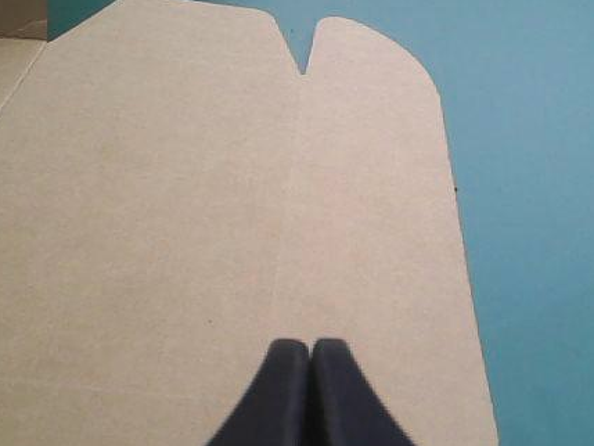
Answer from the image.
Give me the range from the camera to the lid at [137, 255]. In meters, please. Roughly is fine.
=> ~0.34 meters
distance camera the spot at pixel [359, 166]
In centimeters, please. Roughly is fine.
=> ~42 centimeters
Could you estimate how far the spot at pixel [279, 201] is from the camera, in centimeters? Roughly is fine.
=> ~39 centimeters
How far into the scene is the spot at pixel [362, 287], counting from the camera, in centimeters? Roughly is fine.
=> ~35 centimeters
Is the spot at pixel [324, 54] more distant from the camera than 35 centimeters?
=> yes
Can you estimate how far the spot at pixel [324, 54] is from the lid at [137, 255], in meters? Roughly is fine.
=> ~0.25 meters
